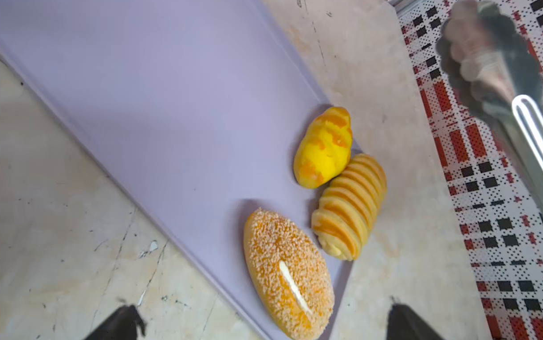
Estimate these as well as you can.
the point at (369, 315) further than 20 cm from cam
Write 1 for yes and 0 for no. 1
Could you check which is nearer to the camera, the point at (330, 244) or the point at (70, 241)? The point at (70, 241)
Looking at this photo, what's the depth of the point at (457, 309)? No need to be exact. 52 cm
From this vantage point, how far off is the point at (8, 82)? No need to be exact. 19 cm
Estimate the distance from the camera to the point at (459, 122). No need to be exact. 67 cm
